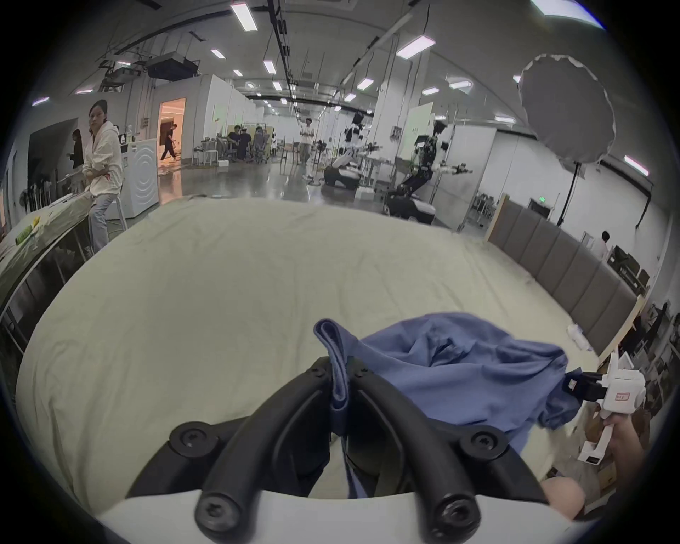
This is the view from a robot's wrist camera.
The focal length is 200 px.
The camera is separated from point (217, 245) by 18.2 in.
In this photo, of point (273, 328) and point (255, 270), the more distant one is point (255, 270).
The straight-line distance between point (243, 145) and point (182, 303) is 272.4 in.
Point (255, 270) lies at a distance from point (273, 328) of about 6.5 in.
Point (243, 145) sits 200.0 in from the camera.
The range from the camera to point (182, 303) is 11.2 in.
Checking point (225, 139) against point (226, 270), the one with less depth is point (226, 270).
